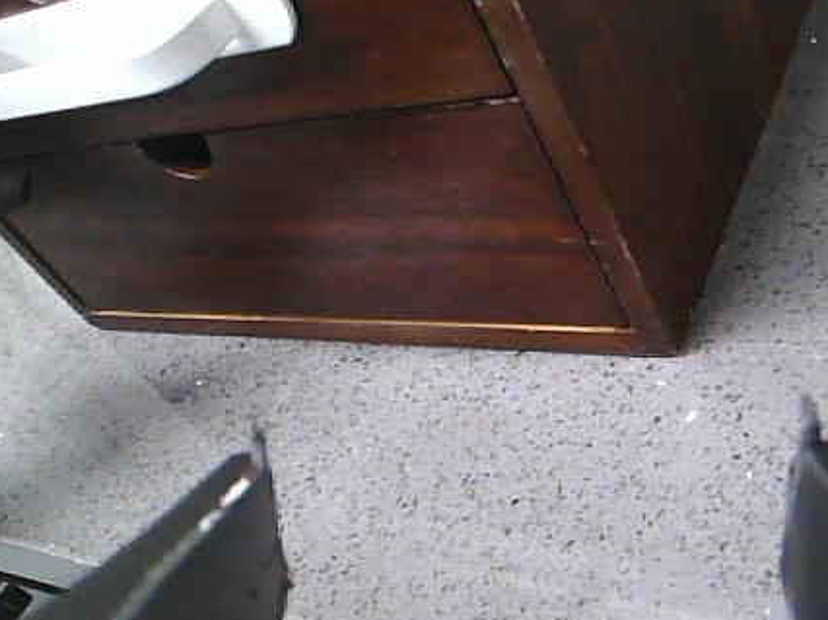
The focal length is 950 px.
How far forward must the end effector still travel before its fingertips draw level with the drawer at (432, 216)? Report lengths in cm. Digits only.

21.7

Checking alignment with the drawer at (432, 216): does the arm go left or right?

left

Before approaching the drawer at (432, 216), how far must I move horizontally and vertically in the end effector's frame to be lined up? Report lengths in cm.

left 3.1 and down 3.3

